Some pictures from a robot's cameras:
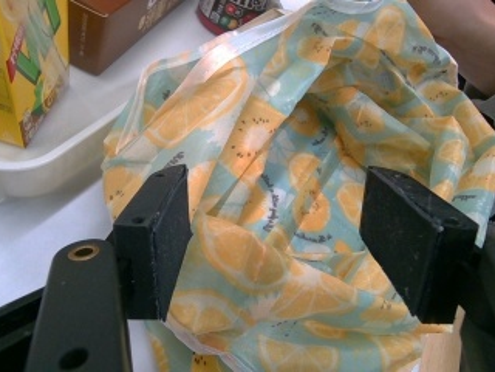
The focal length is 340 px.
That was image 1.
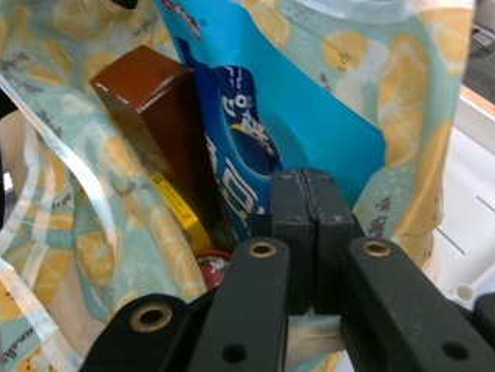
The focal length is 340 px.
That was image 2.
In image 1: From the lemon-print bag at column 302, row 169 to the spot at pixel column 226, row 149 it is 129 mm.
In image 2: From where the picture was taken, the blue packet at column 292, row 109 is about 143 mm away.
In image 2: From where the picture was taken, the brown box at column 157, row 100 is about 221 mm away.
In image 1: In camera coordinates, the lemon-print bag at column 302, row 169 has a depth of 273 mm.
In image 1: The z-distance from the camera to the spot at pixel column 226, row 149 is 156 mm.
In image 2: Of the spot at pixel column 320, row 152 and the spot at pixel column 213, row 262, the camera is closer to the spot at pixel column 320, row 152.
